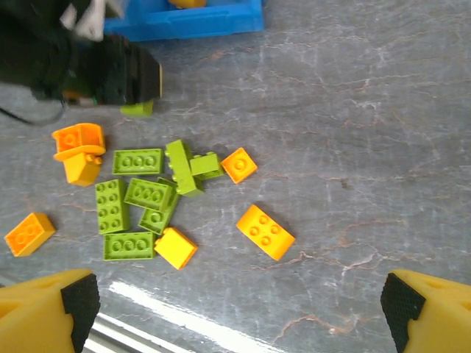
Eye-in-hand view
Input: In an image editor, if I drag the green two-by-four brick @ [120, 245] horizontally until it overlaps the gripper, which direction, right or left, do I drag?
Options: right | left
Output: right
Input: Which vertical rule-of-thirds line is the green two-by-four brick @ [120, 245] farther from: left or right?
Options: right | left
Output: right
Input: Which direction in the picture, right or left, would the orange brick @ [37, 228] travel if it were pushed directly toward the gripper?
Options: left | right
Output: right
Input: If this photo were mirrored side-to-side, on which side of centre would the orange brick @ [37, 228] be: right or left?
Options: right | left
Output: right
